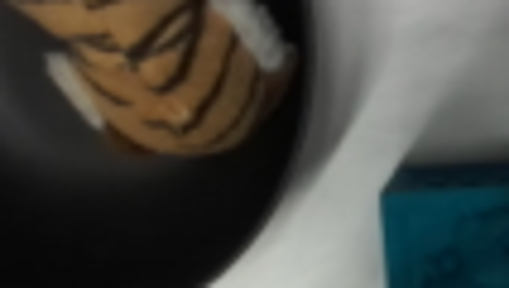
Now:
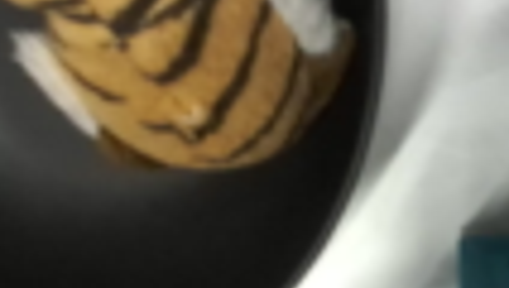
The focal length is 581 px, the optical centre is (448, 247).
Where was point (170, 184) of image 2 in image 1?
[162, 167]
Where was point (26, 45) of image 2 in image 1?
[55, 62]
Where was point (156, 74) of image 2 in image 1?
[156, 86]
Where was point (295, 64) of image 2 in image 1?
[255, 78]
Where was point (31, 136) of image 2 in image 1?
[49, 131]
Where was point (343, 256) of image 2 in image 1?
[301, 221]
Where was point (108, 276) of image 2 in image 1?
[117, 238]
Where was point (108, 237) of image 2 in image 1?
[115, 209]
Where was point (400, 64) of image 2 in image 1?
[340, 70]
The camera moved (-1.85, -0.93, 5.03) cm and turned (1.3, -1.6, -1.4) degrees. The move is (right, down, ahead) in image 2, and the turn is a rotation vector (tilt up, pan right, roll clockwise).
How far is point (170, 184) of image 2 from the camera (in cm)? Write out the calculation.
Same point in image 1: (162, 167)
Lens distortion: small
Without the rotation = (162, 167) rotated by (-1.3, 1.6, 1.4) degrees = (185, 175)
Shift in x = 185 - 170 = 15 px
Pixels from centre = 185 - 448 = -263 px
Depth = (focal length * move right - pixels from centre * move ahead) / shift = (581 * (-1.85) - (-263) * 5.03) / 15 = (-1074.85 - (-1322.89)) / 15 = 248.04 / 15 = 16.5 cm
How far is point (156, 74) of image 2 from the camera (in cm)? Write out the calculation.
Same point in image 1: (156, 86)
Lens distortion: small
Without the rotation = (156, 86) rotated by (-1.3, 1.6, 1.4) degrees = (181, 95)
Shift in x = 181 - 156 = 25 px
Pixels from centre = 181 - 448 = -267 px
Depth = (focal length * move right - pixels from centre * move ahead) / shift = (581 * (-1.85) - (-267) * 5.03) / 25 = (-1074.85 - (-1343.01)) / 25 = 268.16 / 25 = 10.7 cm
